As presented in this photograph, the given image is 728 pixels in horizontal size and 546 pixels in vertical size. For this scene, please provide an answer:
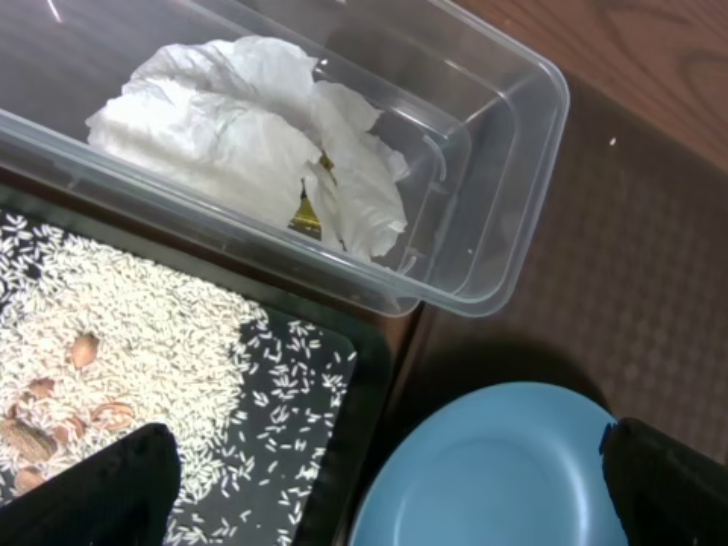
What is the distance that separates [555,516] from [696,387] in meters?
0.160

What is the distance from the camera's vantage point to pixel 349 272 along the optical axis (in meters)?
0.224

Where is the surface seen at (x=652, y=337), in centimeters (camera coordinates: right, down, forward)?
(22.1, 4.9, 36.4)

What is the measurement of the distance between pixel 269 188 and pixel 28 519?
0.609ft

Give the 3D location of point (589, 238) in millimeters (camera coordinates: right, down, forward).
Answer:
(167, -25, 356)

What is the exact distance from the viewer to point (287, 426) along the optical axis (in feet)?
0.939

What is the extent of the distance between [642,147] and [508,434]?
24.9 cm

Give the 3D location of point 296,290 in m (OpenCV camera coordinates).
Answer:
(-0.039, 0.010, 0.293)

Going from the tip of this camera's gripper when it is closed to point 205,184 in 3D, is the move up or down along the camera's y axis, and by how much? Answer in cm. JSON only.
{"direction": "up", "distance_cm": 7.4}

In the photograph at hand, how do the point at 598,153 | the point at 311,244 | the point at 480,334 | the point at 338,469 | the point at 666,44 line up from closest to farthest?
the point at 311,244, the point at 338,469, the point at 480,334, the point at 598,153, the point at 666,44

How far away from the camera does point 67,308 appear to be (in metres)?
0.260

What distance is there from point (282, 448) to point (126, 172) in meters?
0.170

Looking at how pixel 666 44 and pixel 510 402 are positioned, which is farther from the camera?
pixel 666 44

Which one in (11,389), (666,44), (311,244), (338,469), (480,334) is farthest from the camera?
(666,44)

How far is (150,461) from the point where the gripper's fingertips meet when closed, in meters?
0.042

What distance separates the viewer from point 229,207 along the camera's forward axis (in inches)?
8.55

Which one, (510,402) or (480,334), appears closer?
(510,402)

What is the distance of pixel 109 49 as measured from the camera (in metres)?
0.280

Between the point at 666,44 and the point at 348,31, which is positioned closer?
the point at 348,31

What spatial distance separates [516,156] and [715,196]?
0.849ft

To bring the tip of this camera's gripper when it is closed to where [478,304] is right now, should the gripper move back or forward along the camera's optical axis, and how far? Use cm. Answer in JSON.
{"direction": "forward", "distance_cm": 11.7}

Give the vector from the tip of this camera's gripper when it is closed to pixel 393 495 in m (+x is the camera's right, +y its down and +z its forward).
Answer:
(0.014, 0.096, 0.191)

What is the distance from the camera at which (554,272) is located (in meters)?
0.345

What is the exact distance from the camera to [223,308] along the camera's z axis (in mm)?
281

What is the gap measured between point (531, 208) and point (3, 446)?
0.281 m

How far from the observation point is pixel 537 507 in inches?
12.59

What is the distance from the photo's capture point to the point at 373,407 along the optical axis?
29.8cm
